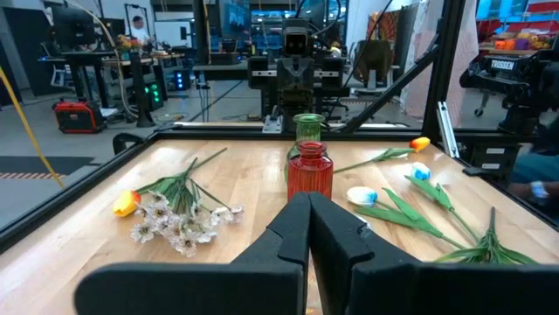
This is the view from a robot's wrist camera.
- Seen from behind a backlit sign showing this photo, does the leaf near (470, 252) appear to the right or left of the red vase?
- Left
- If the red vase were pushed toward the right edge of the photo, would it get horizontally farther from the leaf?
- No
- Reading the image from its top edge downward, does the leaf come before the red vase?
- No
